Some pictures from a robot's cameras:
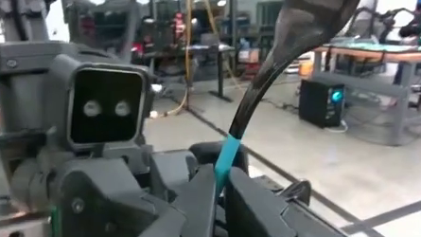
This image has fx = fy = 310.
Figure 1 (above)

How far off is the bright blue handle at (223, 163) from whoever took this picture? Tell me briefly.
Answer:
Roughly 0.3ft.
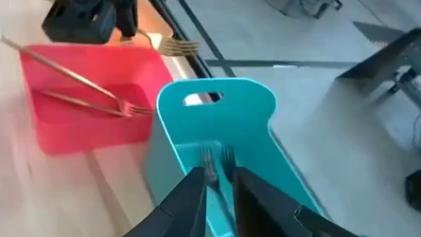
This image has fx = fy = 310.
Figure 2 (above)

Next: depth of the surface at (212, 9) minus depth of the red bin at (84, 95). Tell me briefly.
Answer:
The surface at (212, 9) is farther by 7.5ft.
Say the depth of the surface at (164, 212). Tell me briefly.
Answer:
Depth: 0.2ft.
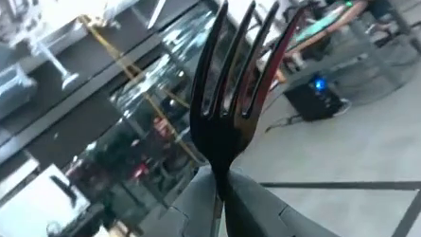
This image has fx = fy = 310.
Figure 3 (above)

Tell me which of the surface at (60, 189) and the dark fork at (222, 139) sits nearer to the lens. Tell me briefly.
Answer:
Looks like the dark fork at (222, 139).
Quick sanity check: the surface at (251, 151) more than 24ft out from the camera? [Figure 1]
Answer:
Nope
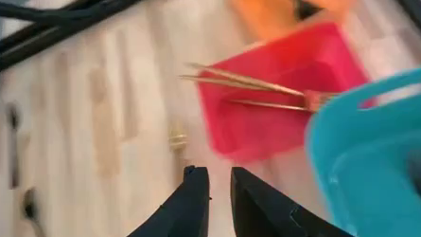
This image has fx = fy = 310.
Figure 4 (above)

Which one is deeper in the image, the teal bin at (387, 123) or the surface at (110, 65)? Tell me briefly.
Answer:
The surface at (110, 65) is further.
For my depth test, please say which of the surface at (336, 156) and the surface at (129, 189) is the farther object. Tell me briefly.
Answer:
It's the surface at (129, 189).
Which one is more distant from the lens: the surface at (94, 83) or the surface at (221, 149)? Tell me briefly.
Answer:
It's the surface at (94, 83).
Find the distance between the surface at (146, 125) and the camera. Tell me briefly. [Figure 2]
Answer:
Its depth is about 1.3ft.
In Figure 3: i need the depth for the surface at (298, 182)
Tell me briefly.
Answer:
It's 9.3ft away.
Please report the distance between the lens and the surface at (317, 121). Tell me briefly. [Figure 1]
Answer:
It's about 11.5ft away.
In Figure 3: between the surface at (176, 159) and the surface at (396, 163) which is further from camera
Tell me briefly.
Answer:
The surface at (176, 159) lies farther out.
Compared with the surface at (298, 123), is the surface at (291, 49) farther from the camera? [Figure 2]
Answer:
Yep
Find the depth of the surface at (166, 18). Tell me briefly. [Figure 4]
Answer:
That's 1.9ft.
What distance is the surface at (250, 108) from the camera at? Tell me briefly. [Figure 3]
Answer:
Around 0.3ft.
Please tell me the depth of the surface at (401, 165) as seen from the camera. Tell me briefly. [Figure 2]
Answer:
7.9ft, roughly.
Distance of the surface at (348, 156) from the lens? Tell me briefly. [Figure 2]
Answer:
7.1ft from the camera.
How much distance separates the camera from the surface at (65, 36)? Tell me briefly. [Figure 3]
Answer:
Roughly 13.2ft.
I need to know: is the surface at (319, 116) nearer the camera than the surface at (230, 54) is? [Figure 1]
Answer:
Yep
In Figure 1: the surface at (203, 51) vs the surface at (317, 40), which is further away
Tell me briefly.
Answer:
That would be the surface at (203, 51).
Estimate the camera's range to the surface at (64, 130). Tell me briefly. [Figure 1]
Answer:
About 0.5ft from the camera.
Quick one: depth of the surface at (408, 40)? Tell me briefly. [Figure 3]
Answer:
Estimated at 10.8ft.
